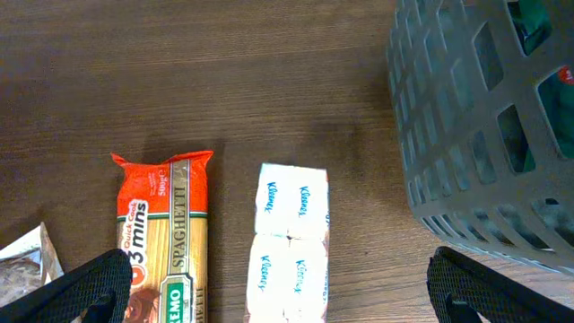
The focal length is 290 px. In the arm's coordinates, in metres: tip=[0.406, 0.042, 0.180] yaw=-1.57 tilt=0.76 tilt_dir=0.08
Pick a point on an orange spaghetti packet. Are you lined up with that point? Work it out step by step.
Orange spaghetti packet: at (166, 232)
Spot straight below the gripper: (299, 258)
Error right in the picture ≈ -0.117 m
Error up in the picture ≈ 0.019 m
Picture right, in the arm's axes = (cos(yaw), sin(yaw)) = (cos(-1.57), sin(-1.57)) = (0.001, -1.000)
Picture up, in the arm's axes = (-sin(yaw), cos(yaw)) = (1.000, 0.001)
Move = error right * picture right + error up * picture up = -0.117 * (0.001, -1.000) + 0.019 * (1.000, 0.001) = (0.019, 0.117) m
Target = tip + move = (0.406, 0.042) + (0.019, 0.117) = (0.425, 0.159) m
Length of the move = sqrt(0.019^2 + 0.117^2) = 0.119 m
Lined up (within 0.02 m)? 0.119 >= 0.02, so no
